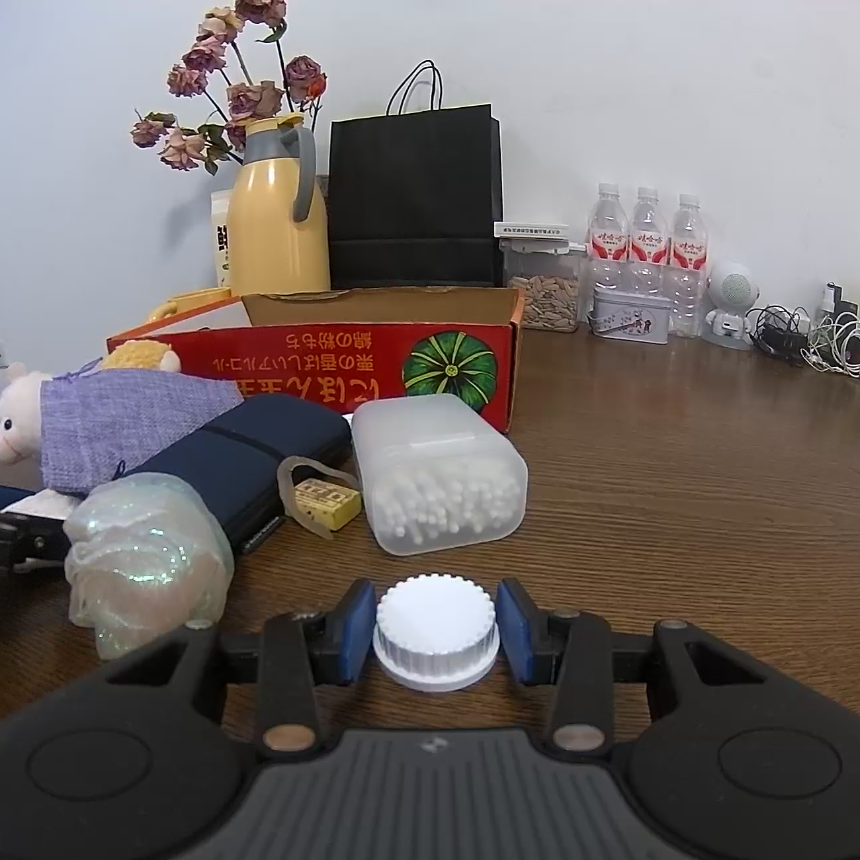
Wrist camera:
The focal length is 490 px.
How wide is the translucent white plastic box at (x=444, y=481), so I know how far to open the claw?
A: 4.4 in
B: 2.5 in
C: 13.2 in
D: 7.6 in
B: 2.5 in
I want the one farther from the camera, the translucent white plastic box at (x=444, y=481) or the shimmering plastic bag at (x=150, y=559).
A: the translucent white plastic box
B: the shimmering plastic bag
A: the translucent white plastic box
